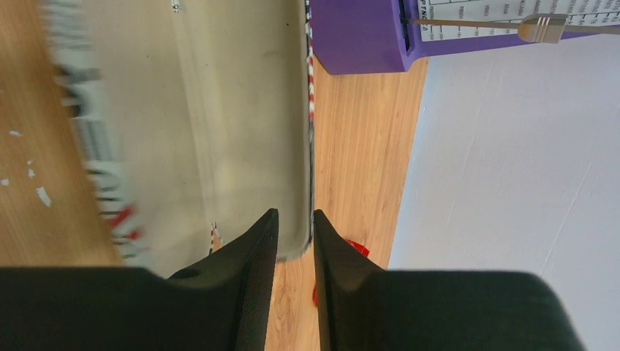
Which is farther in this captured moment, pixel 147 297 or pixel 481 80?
pixel 481 80

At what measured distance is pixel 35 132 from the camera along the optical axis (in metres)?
0.12

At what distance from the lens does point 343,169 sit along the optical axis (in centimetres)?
34.0

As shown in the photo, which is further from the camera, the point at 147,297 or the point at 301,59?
the point at 301,59

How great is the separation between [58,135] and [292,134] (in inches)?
3.67

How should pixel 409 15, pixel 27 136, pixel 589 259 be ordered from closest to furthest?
pixel 27 136 < pixel 409 15 < pixel 589 259

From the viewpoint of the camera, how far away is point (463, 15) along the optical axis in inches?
7.28

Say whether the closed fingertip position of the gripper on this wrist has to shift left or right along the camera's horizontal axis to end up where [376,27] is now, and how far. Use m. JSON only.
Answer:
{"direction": "right", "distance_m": 0.050}

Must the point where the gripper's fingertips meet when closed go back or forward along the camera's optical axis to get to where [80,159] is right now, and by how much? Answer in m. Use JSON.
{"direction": "back", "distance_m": 0.018}

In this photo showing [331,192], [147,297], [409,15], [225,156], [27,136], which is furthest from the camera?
[331,192]

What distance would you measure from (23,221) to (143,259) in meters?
0.05

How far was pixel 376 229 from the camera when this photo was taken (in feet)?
1.65

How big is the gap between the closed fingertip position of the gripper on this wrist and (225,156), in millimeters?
47

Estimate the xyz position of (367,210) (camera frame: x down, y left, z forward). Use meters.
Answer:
(0.052, -0.085, 0.443)

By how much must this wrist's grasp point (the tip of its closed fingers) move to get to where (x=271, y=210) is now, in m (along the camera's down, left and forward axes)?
(-0.003, 0.010, -0.009)

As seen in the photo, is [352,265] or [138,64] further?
[138,64]

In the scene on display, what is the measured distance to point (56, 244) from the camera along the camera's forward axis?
0.433ft

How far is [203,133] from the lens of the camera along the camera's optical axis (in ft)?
0.51

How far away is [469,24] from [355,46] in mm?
71

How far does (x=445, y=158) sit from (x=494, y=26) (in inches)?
14.62

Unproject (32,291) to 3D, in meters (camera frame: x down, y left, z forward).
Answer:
(0.012, 0.028, 0.032)

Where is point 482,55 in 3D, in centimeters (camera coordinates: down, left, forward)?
(-17.0, -25.3, 45.1)

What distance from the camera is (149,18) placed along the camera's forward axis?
0.12 metres

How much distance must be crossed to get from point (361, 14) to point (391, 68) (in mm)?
52

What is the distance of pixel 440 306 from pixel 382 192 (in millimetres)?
454

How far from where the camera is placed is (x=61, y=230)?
0.13 metres

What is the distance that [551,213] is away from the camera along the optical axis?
0.46 m
